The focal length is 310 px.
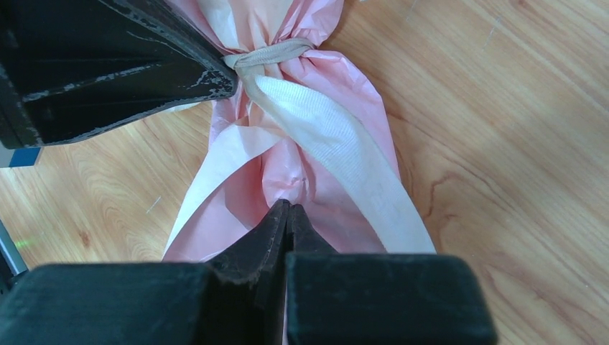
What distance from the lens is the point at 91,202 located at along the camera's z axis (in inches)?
10.60

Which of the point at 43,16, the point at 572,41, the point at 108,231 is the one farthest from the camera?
the point at 108,231

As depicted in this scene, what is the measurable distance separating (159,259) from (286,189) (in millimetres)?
152

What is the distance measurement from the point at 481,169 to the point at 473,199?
1.4 centimetres

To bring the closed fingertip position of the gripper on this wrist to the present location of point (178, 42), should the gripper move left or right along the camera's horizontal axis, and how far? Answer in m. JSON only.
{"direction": "left", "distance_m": 0.039}

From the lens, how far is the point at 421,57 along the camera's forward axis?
0.459 feet

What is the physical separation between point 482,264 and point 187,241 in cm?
13.6

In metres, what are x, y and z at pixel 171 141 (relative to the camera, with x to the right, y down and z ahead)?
(-0.091, -0.021, 0.217)

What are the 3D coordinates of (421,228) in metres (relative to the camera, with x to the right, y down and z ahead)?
(0.049, 0.024, 0.124)

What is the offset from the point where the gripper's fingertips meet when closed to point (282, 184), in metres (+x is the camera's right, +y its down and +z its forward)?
(-0.003, -0.012, -0.008)

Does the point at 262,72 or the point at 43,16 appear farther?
the point at 262,72

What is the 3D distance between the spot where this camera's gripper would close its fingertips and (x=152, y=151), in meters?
0.133

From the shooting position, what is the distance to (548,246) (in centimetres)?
12.7

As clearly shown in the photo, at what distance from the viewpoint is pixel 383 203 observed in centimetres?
11.6

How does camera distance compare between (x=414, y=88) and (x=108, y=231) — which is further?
(x=108, y=231)

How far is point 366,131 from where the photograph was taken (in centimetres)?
11.3

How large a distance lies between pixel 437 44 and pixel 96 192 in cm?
28.0

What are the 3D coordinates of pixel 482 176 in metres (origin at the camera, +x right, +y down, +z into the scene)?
(0.080, 0.003, 0.135)

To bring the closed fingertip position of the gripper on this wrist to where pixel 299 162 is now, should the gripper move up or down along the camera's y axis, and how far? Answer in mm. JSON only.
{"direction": "up", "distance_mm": 21}

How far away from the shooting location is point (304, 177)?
136 mm

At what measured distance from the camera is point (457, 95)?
136mm

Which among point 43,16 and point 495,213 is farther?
point 495,213

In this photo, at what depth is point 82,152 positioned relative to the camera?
266 millimetres

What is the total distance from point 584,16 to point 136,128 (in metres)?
0.260

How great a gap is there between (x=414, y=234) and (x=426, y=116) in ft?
0.183

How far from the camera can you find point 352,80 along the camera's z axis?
134 millimetres

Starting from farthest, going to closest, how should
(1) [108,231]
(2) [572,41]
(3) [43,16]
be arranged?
(1) [108,231] → (2) [572,41] → (3) [43,16]
